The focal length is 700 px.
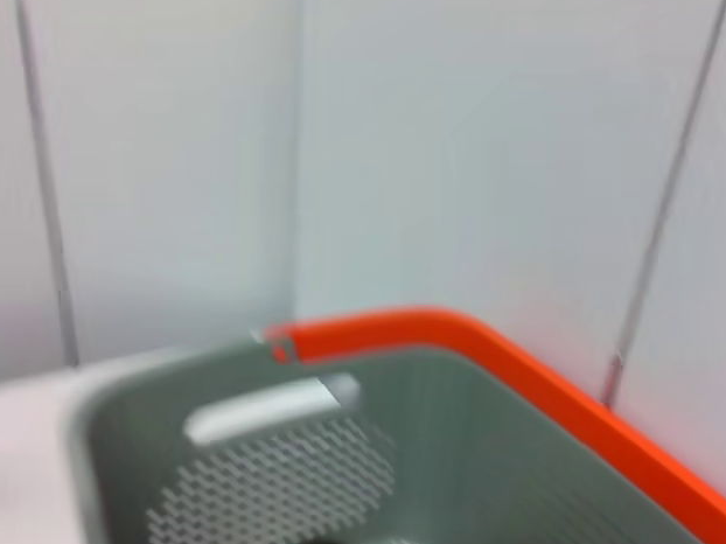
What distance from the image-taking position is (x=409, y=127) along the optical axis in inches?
21.76

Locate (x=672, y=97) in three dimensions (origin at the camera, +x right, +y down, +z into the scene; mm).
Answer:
(161, -91, 370)

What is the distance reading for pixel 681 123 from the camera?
370 mm

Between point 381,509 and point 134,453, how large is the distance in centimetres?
19.6

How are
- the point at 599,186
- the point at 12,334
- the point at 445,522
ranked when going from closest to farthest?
the point at 599,186 < the point at 445,522 < the point at 12,334

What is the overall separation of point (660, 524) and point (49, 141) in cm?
52.5

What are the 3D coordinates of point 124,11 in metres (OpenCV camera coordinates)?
(-0.188, -0.206, 0.567)

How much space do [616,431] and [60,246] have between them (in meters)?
0.491

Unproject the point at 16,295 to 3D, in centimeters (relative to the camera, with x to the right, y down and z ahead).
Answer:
(-31.0, 2.2, 64.2)

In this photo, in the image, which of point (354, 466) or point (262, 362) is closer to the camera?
point (262, 362)

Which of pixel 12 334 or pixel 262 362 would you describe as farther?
pixel 12 334

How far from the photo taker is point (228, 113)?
25.23 inches

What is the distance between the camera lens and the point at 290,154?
68.6 centimetres

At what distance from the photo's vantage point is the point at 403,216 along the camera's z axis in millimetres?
582

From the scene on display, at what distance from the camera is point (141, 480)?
388mm

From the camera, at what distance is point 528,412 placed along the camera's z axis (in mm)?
434

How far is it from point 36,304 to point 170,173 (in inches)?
6.76

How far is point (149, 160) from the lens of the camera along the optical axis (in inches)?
24.93

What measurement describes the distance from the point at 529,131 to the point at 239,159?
30.7 centimetres

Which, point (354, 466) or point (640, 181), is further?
point (354, 466)

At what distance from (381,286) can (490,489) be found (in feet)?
0.699

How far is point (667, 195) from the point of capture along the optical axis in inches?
15.17

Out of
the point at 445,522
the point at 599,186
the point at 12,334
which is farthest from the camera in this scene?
the point at 12,334
